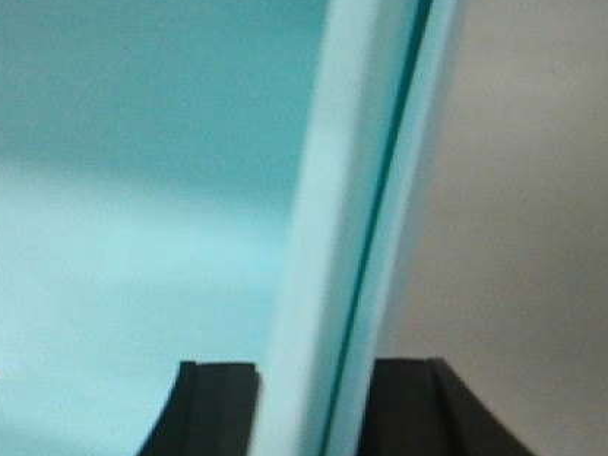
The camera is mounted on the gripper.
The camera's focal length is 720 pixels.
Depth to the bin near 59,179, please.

8.2 inches.

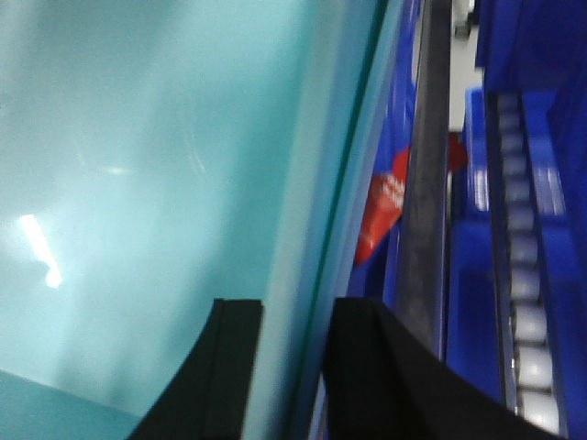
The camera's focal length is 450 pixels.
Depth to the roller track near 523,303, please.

15.4 inches.

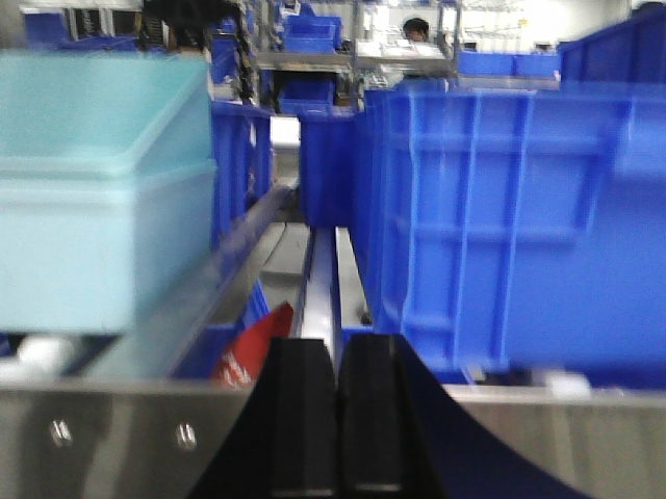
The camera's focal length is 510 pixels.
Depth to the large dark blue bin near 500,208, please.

11.4 inches.

